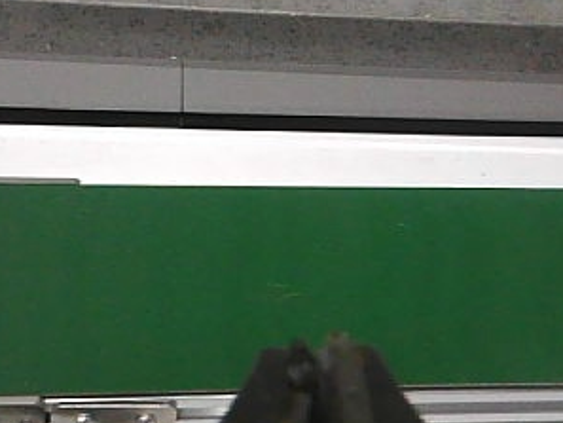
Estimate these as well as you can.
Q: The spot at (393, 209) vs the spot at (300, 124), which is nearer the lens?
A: spot at (393, 209)
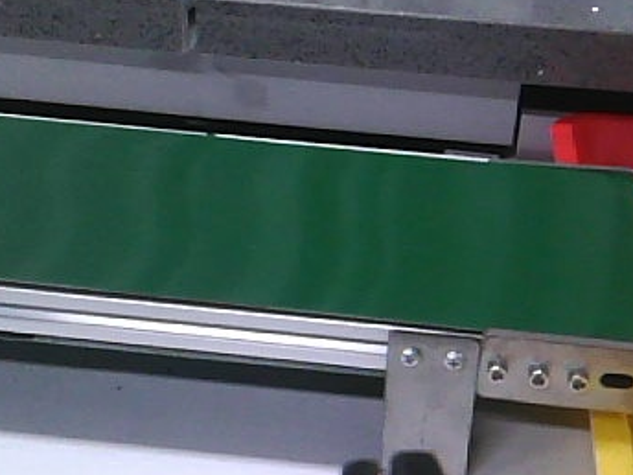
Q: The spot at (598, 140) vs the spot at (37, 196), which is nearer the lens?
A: spot at (37, 196)
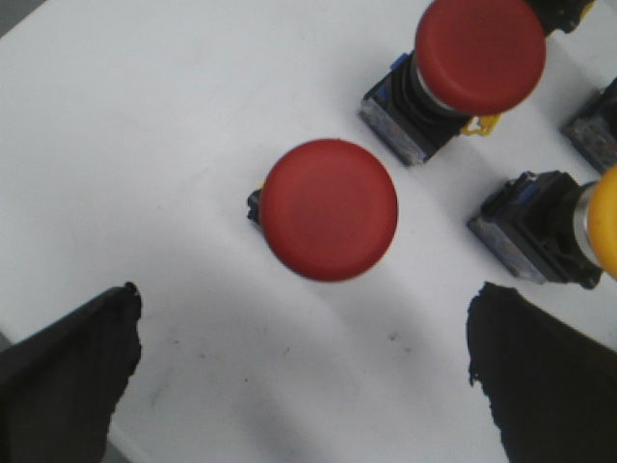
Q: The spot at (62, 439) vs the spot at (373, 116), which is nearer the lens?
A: spot at (62, 439)
